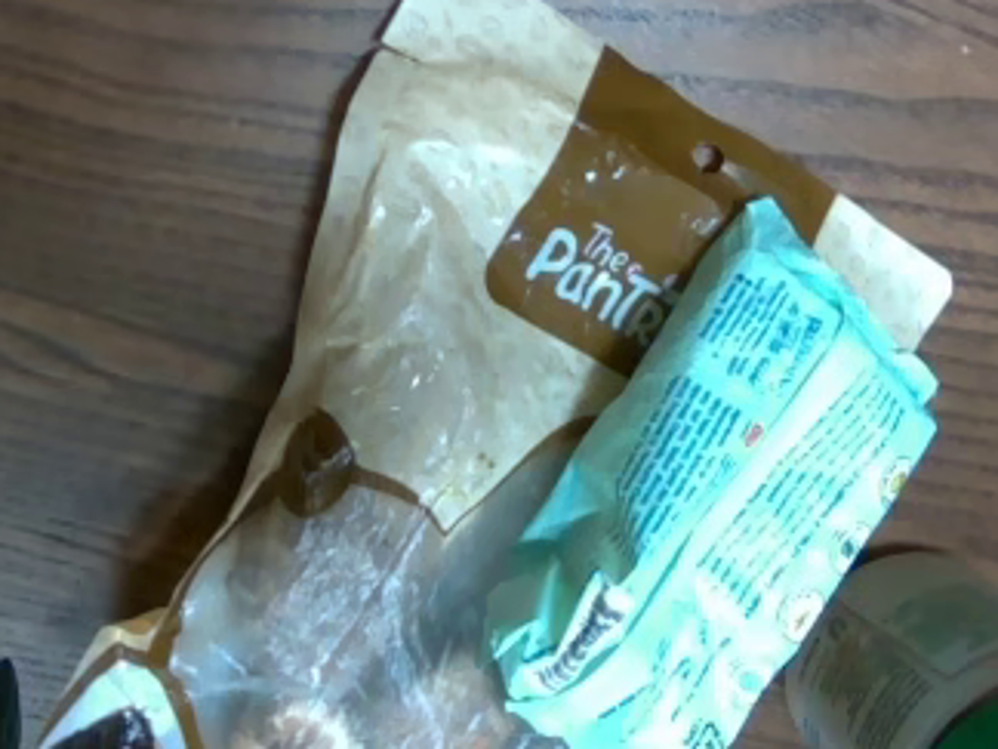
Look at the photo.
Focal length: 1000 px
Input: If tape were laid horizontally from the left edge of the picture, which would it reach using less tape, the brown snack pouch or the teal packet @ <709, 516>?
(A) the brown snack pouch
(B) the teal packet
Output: (A) the brown snack pouch
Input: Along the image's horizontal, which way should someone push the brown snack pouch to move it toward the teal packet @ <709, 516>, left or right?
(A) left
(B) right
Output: (B) right
